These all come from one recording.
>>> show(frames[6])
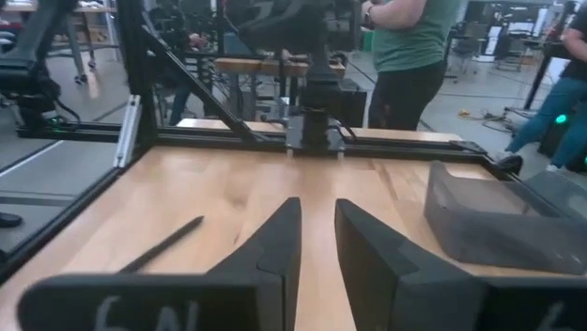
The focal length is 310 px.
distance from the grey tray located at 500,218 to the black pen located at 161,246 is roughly 0.406 m
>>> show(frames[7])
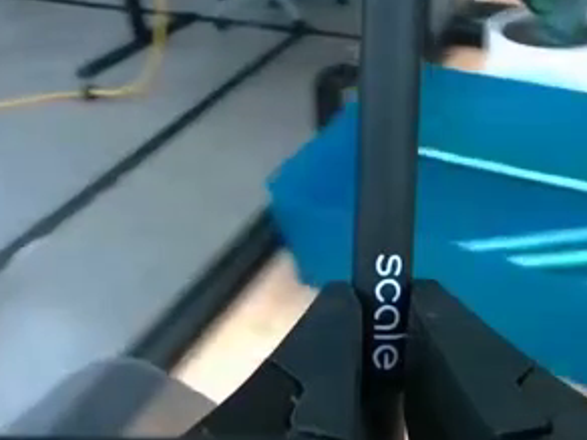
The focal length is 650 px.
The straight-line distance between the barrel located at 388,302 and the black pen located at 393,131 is 0.025 m.
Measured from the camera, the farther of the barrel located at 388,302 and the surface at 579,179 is the surface at 579,179.
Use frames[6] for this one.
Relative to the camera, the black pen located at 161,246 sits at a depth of 0.377 m.
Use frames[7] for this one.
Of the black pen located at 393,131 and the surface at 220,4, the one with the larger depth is the surface at 220,4.
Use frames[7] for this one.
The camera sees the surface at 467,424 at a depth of 0.065 m.
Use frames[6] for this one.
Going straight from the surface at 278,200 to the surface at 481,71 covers 6.069 m.
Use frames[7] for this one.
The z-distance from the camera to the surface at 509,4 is 0.668 m.
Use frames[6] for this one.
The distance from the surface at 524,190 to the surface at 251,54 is 1.742 m.
